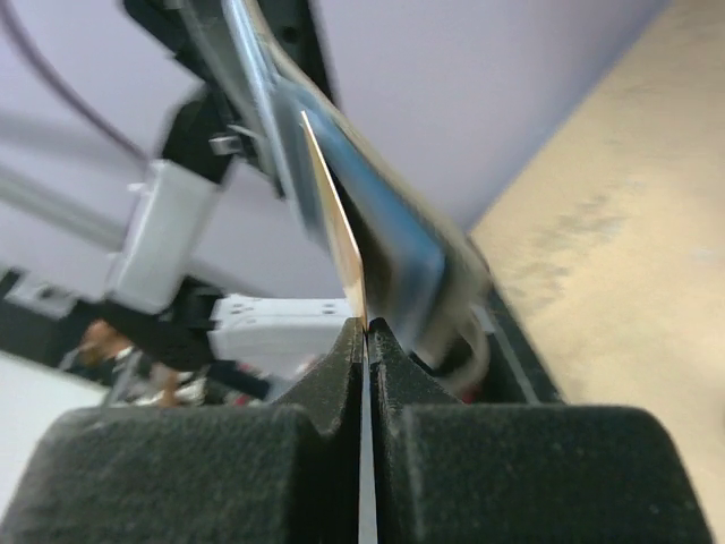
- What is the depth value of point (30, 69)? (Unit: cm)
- 58.8 centimeters
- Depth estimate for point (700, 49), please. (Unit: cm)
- 49.3 centimeters
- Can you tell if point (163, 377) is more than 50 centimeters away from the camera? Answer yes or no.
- Yes
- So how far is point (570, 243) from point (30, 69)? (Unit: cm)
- 73.7 centimeters
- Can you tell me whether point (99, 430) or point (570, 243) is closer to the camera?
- Point (99, 430)
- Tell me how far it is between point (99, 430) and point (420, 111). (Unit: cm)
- 68.7 centimeters
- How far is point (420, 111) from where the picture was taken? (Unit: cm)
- 66.2 centimeters
